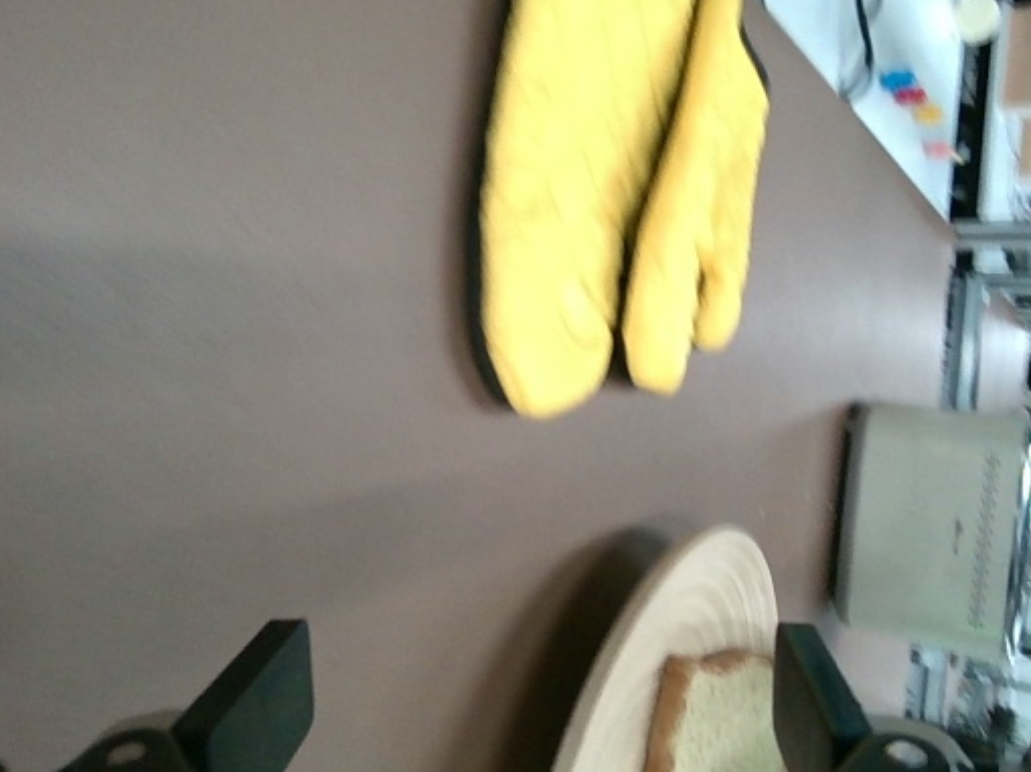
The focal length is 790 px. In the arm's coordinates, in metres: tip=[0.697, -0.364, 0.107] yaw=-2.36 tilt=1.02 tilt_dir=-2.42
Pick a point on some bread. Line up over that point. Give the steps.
Bread: at (714, 766)
Spot straight below the gripper: (222, 567)
Error right in the image ≈ 0.264 m
Error up in the image ≈ -0.204 m
Image right, in the arm's axes = (cos(yaw), sin(yaw)) = (cos(-2.36), sin(-2.36)) = (-0.710, -0.704)
Image up, in the arm's axes = (-sin(yaw), cos(yaw)) = (0.704, -0.710)
Move = error right * image right + error up * image up = 0.264 * (-0.710, -0.704) + (-0.204) * (0.704, -0.710) = (-0.331, -0.041) m
New position = tip + move = (0.697, -0.364) + (-0.331, -0.041) = (0.366, -0.405) m
Distance to move = sqrt((-0.331)^2 + (-0.041)^2) = 0.334 m
Lined up before moving (within 0.02 m)? 0.334 >= 0.02, so no
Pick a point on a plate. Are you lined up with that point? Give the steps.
Plate: at (703, 600)
Spot straight below the gripper: (222, 567)
Error right in the image ≈ 0.263 m
Error up in the image ≈ -0.104 m
Image right, in the arm's axes = (cos(yaw), sin(yaw)) = (cos(-2.36), sin(-2.36)) = (-0.710, -0.704)
Image up, in the arm's axes = (-sin(yaw), cos(yaw)) = (0.704, -0.710)
Move = error right * image right + error up * image up = 0.263 * (-0.710, -0.704) + (-0.104) * (0.704, -0.710) = (-0.260, -0.111) m
New position = tip + move = (0.697, -0.364) + (-0.260, -0.111) = (0.437, -0.475) m
Distance to move = sqrt((-0.260)^2 + (-0.111)^2) = 0.283 m
Lined up (within 0.02 m)? 0.283 >= 0.02, so no
